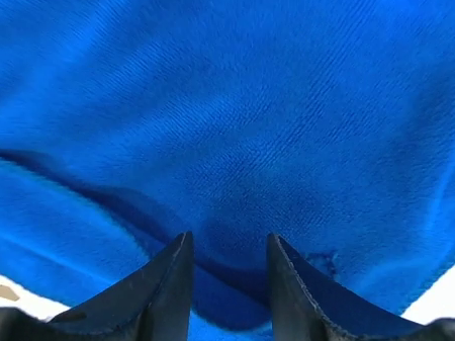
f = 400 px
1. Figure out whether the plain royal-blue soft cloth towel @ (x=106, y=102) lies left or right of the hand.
left
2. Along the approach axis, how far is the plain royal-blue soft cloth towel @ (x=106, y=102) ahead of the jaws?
34 millimeters
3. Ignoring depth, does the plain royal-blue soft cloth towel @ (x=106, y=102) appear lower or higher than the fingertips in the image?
higher
